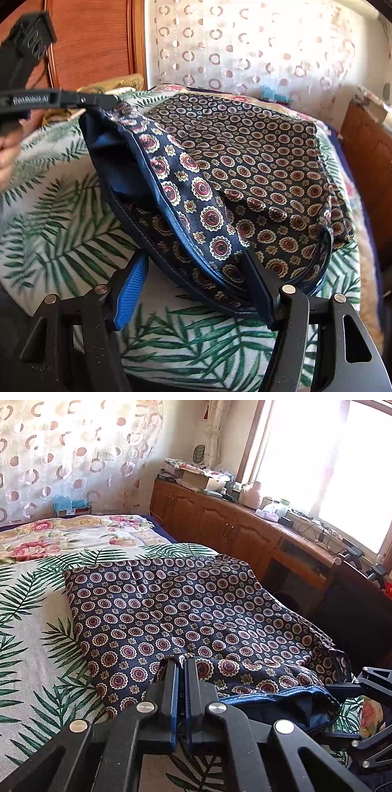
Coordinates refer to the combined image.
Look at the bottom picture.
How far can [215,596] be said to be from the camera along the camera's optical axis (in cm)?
28.9

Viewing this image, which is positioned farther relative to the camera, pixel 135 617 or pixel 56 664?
pixel 135 617

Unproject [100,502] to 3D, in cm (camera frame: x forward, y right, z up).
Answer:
(163.7, -81.5, 83.8)

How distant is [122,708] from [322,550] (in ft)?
4.31

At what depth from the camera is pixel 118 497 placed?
5.633ft

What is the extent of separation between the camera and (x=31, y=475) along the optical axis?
3.671ft

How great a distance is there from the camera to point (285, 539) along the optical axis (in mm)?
1147

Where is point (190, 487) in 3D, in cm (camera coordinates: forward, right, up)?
(159.1, -2.6, 87.9)

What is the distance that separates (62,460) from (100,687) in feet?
6.09

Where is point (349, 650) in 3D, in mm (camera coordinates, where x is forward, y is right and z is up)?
(705, 632, -205)

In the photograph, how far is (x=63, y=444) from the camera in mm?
1143

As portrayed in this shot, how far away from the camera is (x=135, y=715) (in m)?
0.07

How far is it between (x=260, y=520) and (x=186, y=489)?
2.342ft

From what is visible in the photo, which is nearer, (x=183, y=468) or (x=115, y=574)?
(x=115, y=574)

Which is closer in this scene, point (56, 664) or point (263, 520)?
point (56, 664)

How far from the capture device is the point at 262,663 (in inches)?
8.00

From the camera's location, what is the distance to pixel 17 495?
3.670 ft

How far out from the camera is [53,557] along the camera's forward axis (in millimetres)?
287

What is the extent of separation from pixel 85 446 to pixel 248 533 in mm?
1445

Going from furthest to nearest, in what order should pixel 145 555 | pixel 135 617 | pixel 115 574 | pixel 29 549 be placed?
pixel 29 549 > pixel 145 555 > pixel 115 574 > pixel 135 617

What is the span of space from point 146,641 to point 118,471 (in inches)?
74.23

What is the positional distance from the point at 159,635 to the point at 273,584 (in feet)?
4.33

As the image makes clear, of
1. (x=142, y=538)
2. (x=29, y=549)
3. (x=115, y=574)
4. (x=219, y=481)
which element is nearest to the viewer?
(x=115, y=574)
